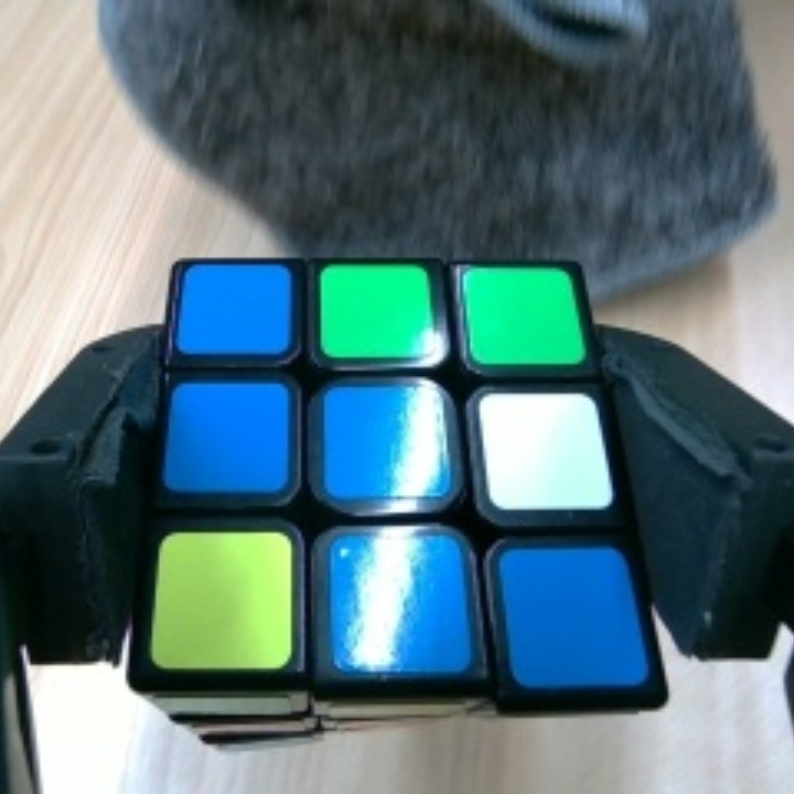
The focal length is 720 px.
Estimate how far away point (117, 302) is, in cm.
26.5
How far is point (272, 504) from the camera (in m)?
0.07
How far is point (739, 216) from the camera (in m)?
0.21
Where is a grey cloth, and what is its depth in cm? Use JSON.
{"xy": [577, 153], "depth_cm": 21.3}
